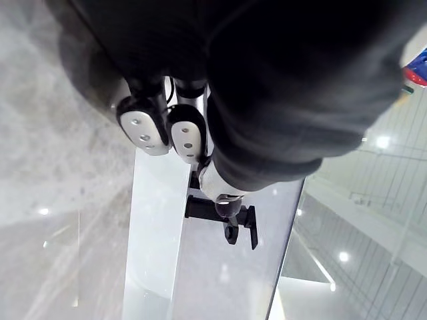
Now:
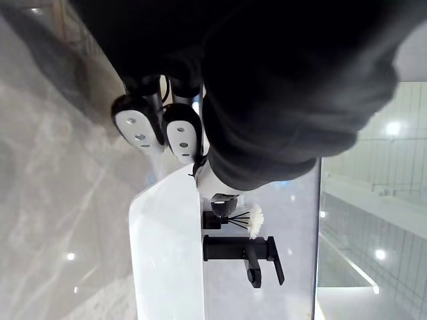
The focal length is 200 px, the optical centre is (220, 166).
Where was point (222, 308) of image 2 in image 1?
[192, 267]
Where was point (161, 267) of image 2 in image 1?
[147, 208]
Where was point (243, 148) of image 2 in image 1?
on the gripper
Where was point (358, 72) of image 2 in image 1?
on the gripper
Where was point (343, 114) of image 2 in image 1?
on the gripper
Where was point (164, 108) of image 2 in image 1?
on the gripper
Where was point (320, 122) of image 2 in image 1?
on the gripper
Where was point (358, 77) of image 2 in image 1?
on the gripper
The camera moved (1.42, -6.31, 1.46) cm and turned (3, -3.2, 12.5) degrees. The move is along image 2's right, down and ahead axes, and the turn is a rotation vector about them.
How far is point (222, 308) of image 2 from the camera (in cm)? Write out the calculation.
Same point in image 1: (192, 267)
Lens distortion: small
With the camera's turn undone = (192, 267) rotated by (-3, 3.2, -12.5) degrees = (227, 283)
Disparity in y = 283 - 308 = -25 px
Pixels from centre = 283 - 166 = 117 px
Depth = (focal length * move down - pixels from centre * move ahead) / disparity = (200 * (-6.31) - 117 * 1.46) / (-25) = (-1262 - 170.82) / (-25) = -1432.82 / (-25) = 57.3 cm
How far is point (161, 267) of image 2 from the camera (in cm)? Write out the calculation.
Same point in image 1: (147, 208)
Lens distortion: small
With the camera's turn undone = (147, 208) rotated by (-3, 3.2, -12.5) degrees = (170, 232)
Disparity in y = 232 - 267 = -35 px
Pixels from centre = 232 - 166 = 66 px
Depth = (focal length * move down - pixels from centre * move ahead) / disparity = (200 * (-6.31) - 66 * 1.46) / (-35) = (-1262 - 96.36) / (-35) = -1358.36 / (-35) = 38.8 cm
